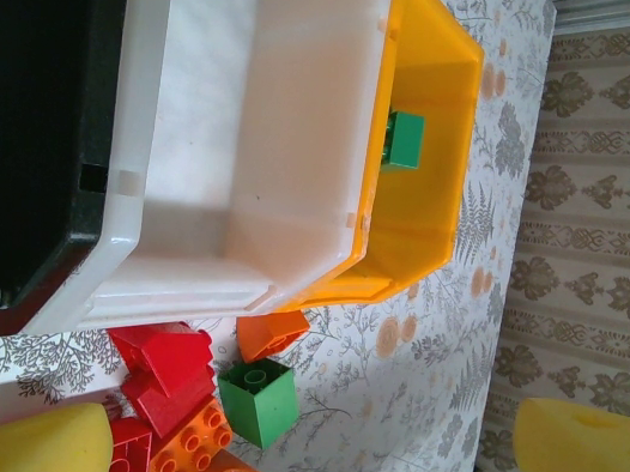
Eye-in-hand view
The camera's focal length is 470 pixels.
the black bin @ (x=1, y=119) separation from fingertips: 14.4 cm
the white bin @ (x=264, y=119) distance (gripper tips): 18.7 cm
the yellow-orange bin @ (x=438, y=192) left or right of hand: right
